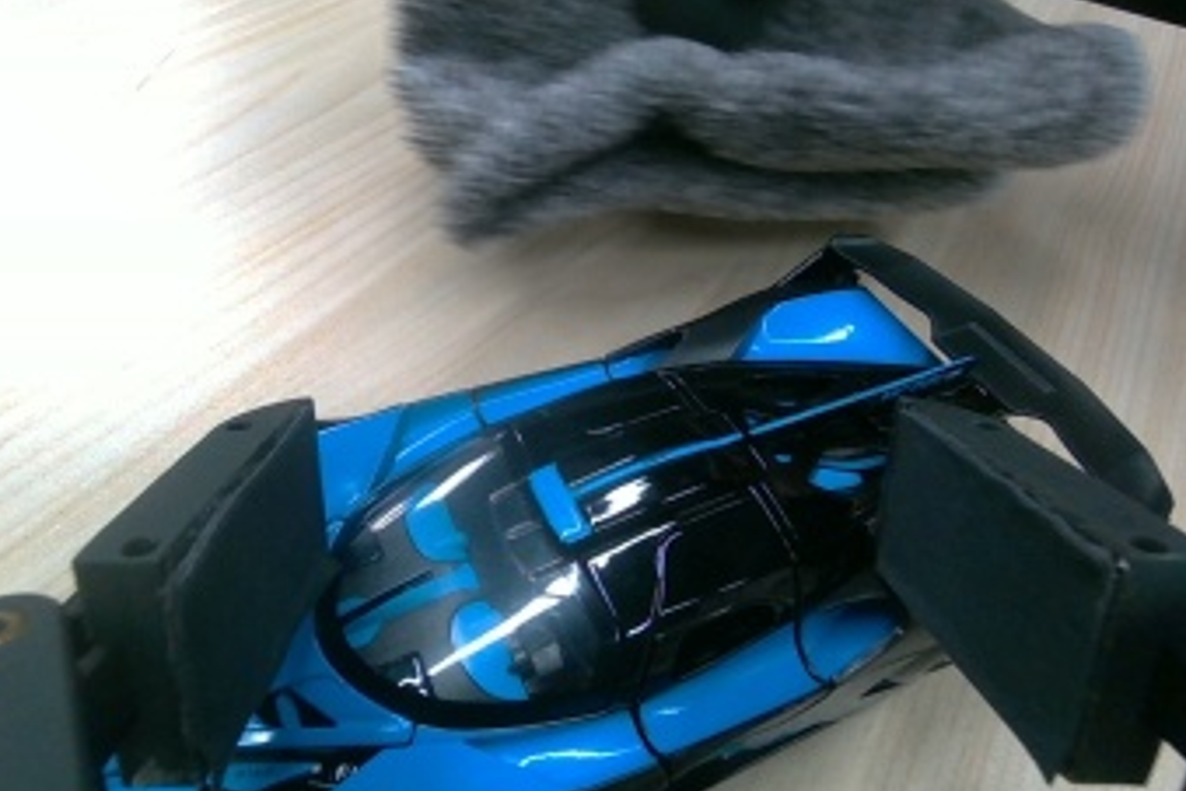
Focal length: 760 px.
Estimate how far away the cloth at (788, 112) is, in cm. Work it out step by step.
Physical size ≈ 15.3 cm
Endpoints: (404, 112), (1142, 112)
Size in the image = 1142 - 404 = 738 px
Distance from the camera = focal length · physical size / size in the image = 760 · 15.3 / 738 = 15.8 cm
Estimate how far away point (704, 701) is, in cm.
9.3
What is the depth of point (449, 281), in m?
0.176
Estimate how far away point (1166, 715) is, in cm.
6.1
